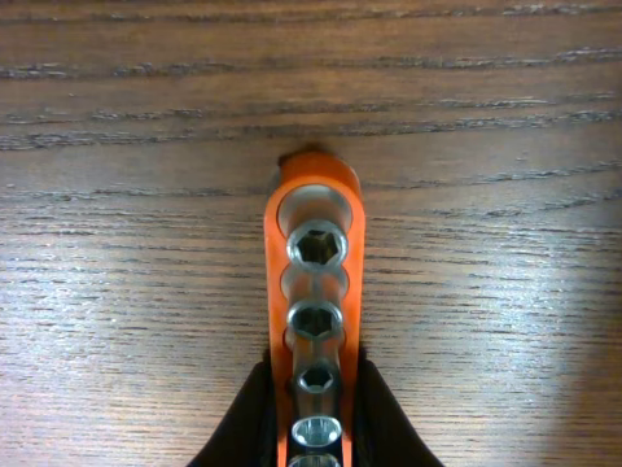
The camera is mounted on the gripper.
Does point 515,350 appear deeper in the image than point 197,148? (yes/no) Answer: yes
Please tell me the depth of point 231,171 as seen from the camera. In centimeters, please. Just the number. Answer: 7.5
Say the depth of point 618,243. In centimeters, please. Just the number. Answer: 8.0
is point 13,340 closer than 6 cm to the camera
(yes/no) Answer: no
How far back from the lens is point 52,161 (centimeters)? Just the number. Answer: 7.4
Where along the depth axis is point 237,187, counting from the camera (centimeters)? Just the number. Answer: 7.6
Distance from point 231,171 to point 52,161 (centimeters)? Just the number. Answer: 3.2
